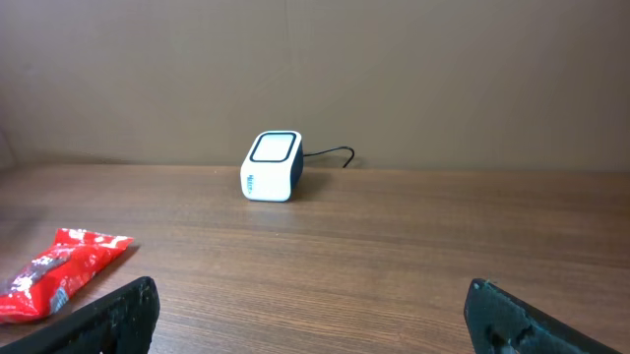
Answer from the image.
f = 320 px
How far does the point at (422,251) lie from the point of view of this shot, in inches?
Roughly 15.4 inches.
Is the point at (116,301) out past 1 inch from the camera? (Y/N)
Y.
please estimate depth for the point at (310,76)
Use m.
Looks like 0.590 meters.
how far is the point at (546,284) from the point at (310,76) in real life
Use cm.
Just about 46.7 centimeters.
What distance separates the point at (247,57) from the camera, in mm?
Its depth is about 605 millimeters.
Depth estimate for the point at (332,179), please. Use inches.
I'd estimate 23.6 inches.
